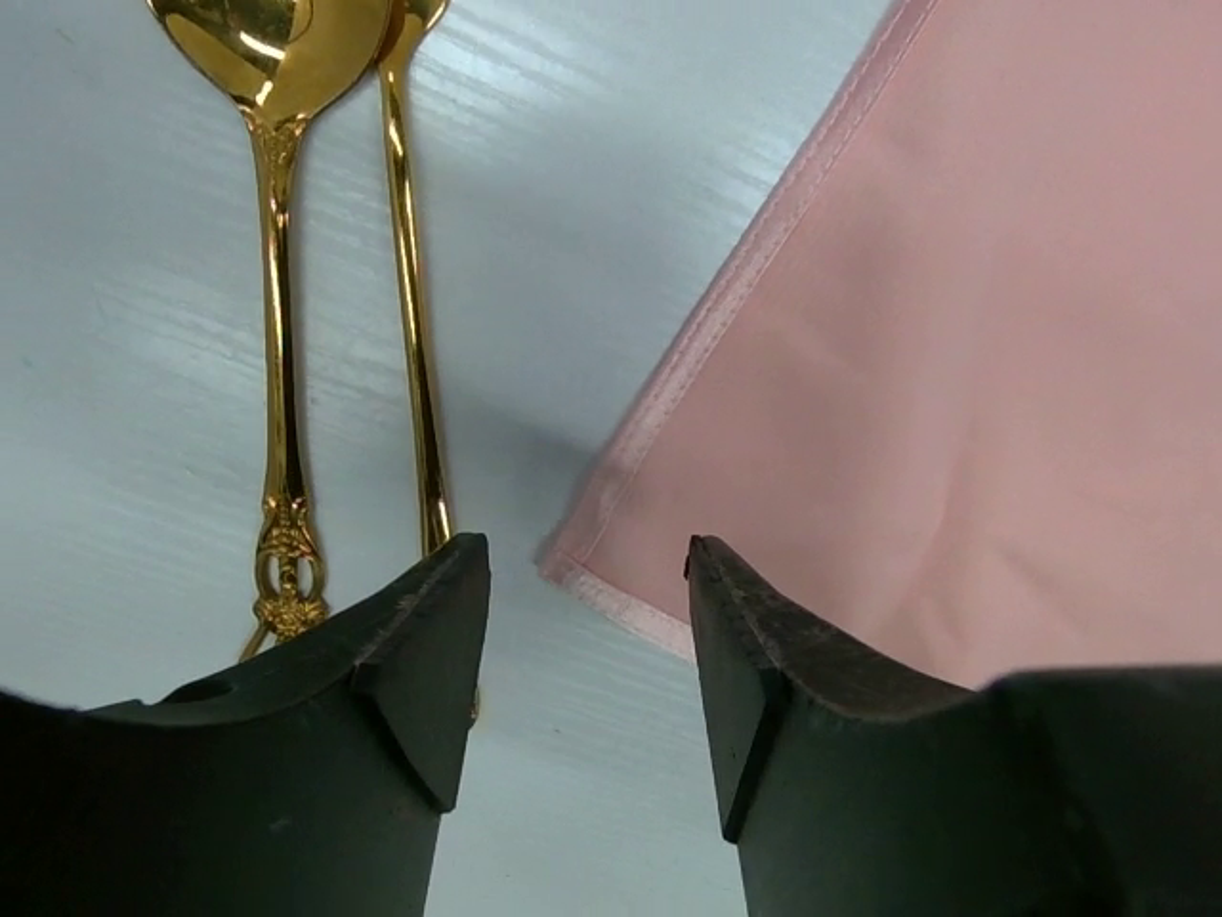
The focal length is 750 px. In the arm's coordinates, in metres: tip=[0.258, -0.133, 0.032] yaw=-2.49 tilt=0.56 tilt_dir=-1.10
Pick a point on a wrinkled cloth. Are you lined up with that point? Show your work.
Wrinkled cloth: pixel (936, 400)
Spot straight below the gripper: (578, 502)
Error right in the picture ≈ 0.084 m
Error up in the picture ≈ 0.021 m
Picture right, in the arm's axes = (cos(yaw), sin(yaw)) = (cos(-2.49), sin(-2.49)) = (-0.795, -0.606)
Picture up, in the arm's axes = (-sin(yaw), cos(yaw)) = (0.606, -0.795)
Move = error right × picture right + error up × picture up = 0.084 × (-0.795, -0.606) + 0.021 × (0.606, -0.795) = (-0.054, -0.068) m
Goal = tip + move = (0.258, -0.133) + (-0.054, -0.068) = (0.204, -0.201) m
Distance to move = √((-0.054)² + (-0.068)²) = 0.087 m
Lined up (within 0.02 m)? 0.087 ≥ 0.02, so no
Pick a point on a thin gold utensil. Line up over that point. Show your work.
Thin gold utensil: pixel (281, 58)
Spot straight below the gripper: (578, 502)
Error right in the picture ≈ -0.049 m
Error up in the picture ≈ 0.089 m
Picture right, in the arm's axes = (cos(yaw), sin(yaw)) = (cos(-2.49), sin(-2.49)) = (-0.795, -0.606)
Picture up, in the arm's axes = (-sin(yaw), cos(yaw)) = (0.606, -0.795)
Move = error right × picture right + error up × picture up = -0.049 × (-0.795, -0.606) + 0.089 × (0.606, -0.795) = (0.093, -0.041) m
Goal = tip + move = (0.258, -0.133) + (0.093, -0.041) = (0.351, -0.174) m
Distance to move = √(0.093² + (-0.041)²) = 0.102 m
Lined up before moving (within 0.02 m)? 0.102 ≥ 0.02, so no
